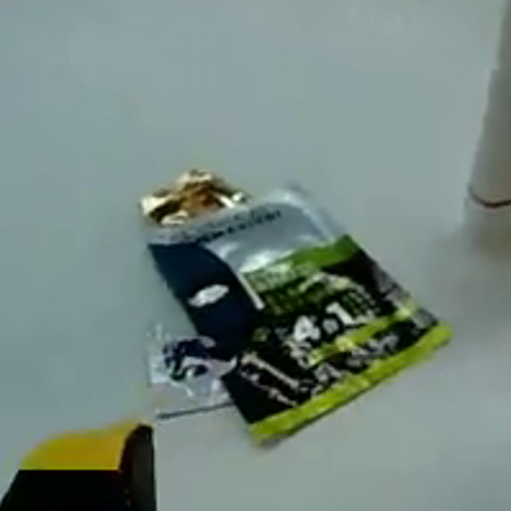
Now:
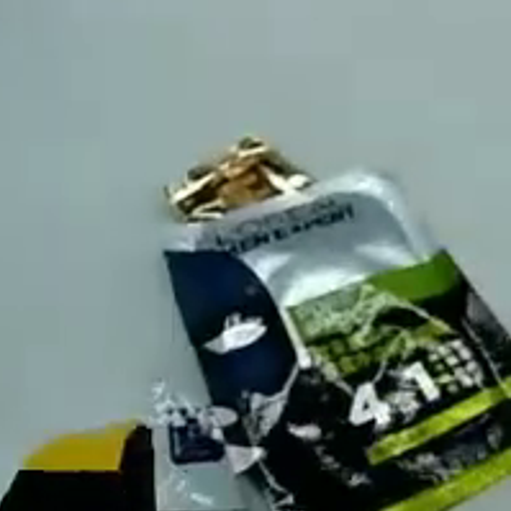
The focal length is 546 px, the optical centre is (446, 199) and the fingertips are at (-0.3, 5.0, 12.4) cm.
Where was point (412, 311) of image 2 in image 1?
[328, 273]
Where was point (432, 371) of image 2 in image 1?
[346, 307]
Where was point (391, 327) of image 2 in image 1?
[315, 282]
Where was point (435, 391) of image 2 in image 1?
[349, 319]
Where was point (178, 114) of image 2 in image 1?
[128, 146]
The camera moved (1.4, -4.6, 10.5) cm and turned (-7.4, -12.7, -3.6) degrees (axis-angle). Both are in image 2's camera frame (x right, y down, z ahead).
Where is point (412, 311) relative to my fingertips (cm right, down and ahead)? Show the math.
Same point in image 1: (328, 273)
Lens distortion: small
Without the rotation = (328, 273) rotated by (7.4, 12.7, 3.6) degrees = (449, 197)
Disparity in y = 197 - 311 = -114 px
Pixels from centre = 197 - 199 = -2 px
Depth = (focal length * move down - pixels from centre * move ahead) / disparity = (546 * (-4.6) - (-2) * 10.5) / (-114) = (-2511.6 - (-21)) / (-114) = -2490.6 / (-114) = 21.8 cm
Right of the camera = (x - centre x) * depth / focal length = (412 - 446) * 21.8 / 546 = -1.4 cm
Down from the camera = (y - centre y) * depth / focal length = (311 - 199) * 21.8 / 546 = 4.5 cm
From the fingertips = (right, down, depth) - fingertips = (-1.4, 4.5, 21.8) - (-0.3, 5.0, 12.4) = (-1.1, -0.5, 9.4) cm
Between the fingers? no
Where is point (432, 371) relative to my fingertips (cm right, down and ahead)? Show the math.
Same point in image 1: (346, 307)
Lens distortion: small
Without the rotation = (346, 307) rotated by (7.4, 12.7, 3.6) degrees = (465, 231)
Disparity in y = 231 - 371 = -140 px
Pixels from centre = 231 - 199 = 32 px
Depth = (focal length * move down - pixels from centre * move ahead) / disparity = (546 * (-4.6) - 32 * 10.5) / (-140) = (-2511.6 - 336) / (-140) = -2847.6 / (-140) = 20.3 cm
Right of the camera: about -0.6 cm
Down from the camera: about 6.7 cm
From the fingertips = (right, down, depth) - fingertips = (-0.6, 6.7, 20.3) - (-0.3, 5.0, 12.4) = (-0.3, 1.7, 7.9) cm
Between the fingers? no
